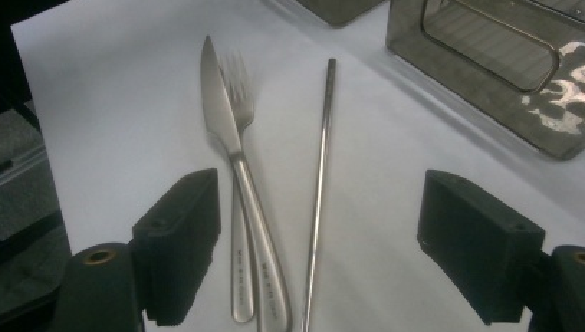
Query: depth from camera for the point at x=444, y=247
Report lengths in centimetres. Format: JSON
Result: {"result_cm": 8.6}
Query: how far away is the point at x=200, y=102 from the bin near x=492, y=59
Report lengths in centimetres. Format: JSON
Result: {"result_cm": 20.9}
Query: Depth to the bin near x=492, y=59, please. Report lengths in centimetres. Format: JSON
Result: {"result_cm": 19.2}
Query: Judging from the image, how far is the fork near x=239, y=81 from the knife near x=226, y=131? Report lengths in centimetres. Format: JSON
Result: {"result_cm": 6.7}
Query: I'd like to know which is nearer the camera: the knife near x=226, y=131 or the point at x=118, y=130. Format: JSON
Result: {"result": "knife near x=226, y=131"}
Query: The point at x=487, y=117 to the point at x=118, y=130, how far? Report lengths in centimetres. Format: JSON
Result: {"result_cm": 27.5}
